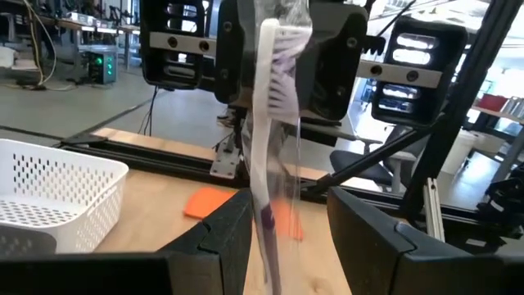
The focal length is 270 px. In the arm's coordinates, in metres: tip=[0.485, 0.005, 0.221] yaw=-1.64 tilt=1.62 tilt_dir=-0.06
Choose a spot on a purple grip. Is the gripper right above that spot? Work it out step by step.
Purple grip: pixel (260, 156)
Spot straight below the gripper: (288, 196)
Error right in the image ≈ -0.014 m
Error up in the image ≈ -0.010 m (measured in the arm's xy plane; from this camera angle, the point appears above the landing spot)
Image right, in the arm's axes = (cos(yaw), sin(yaw)) = (cos(-1.64), sin(-1.64)) = (-0.069, -0.998)
Image up, in the arm's axes = (-sin(yaw), cos(yaw)) = (0.998, -0.069)
Move = error right × image right + error up × image up = -0.014 × (-0.069, -0.998) + (-0.010) × (0.998, -0.069) = (-0.009, 0.015) m
Target = tip + move = (0.485, 0.005) + (-0.009, 0.015) = (0.476, 0.020) m
Distance to move = √((-0.009)² + 0.015²) = 0.017 m
Lined up (within 0.02 m)? 0.017 < 0.02, so yes
